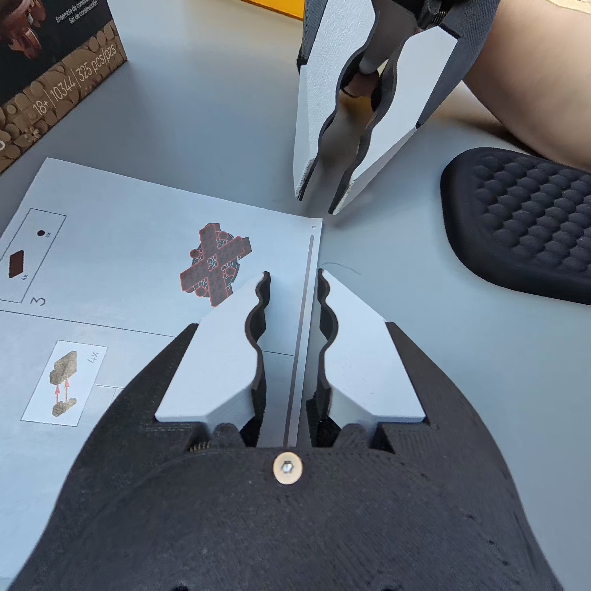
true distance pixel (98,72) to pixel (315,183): 0.171 m
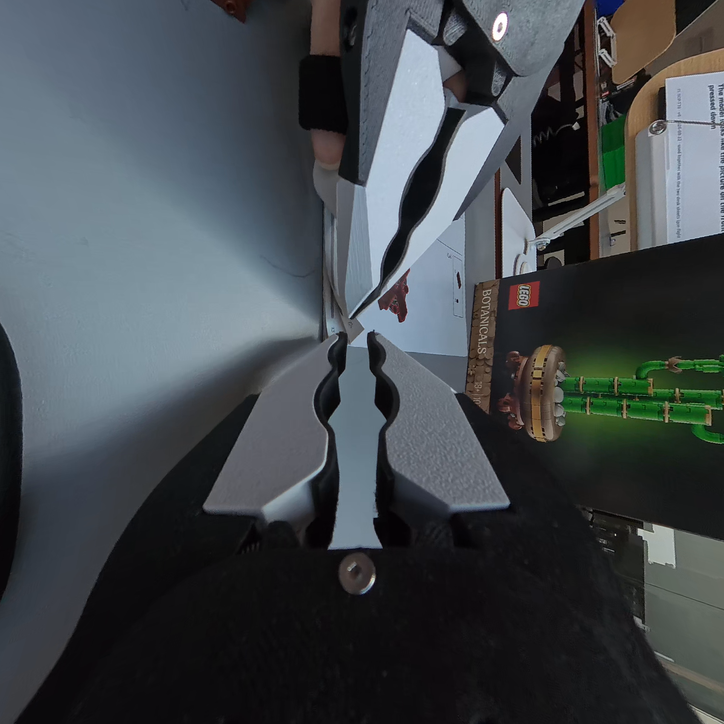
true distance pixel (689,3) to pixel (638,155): 1.870 m
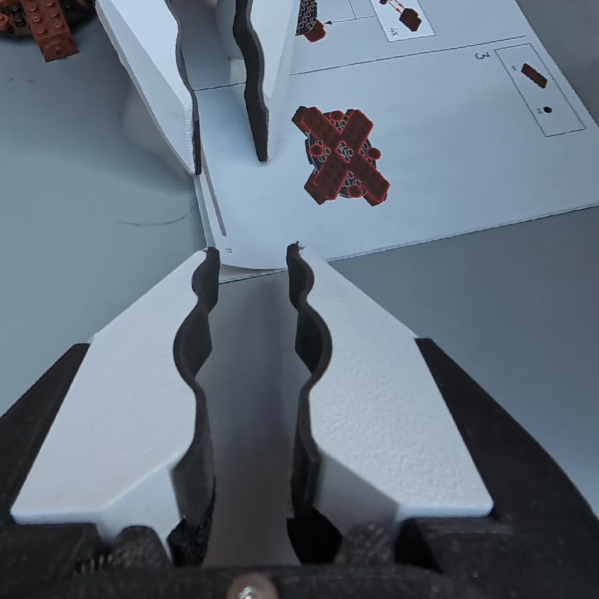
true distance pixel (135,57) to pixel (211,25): 0.087 m
